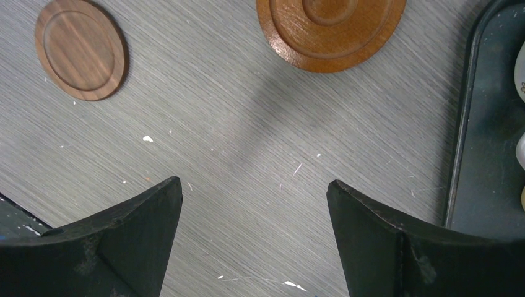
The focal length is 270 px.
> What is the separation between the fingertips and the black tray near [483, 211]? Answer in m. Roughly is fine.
0.24 metres
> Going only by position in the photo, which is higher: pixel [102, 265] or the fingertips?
The fingertips
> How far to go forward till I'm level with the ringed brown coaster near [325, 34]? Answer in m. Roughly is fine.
0.12 metres
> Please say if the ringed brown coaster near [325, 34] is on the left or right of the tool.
Right
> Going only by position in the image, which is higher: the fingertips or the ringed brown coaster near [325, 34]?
The ringed brown coaster near [325, 34]
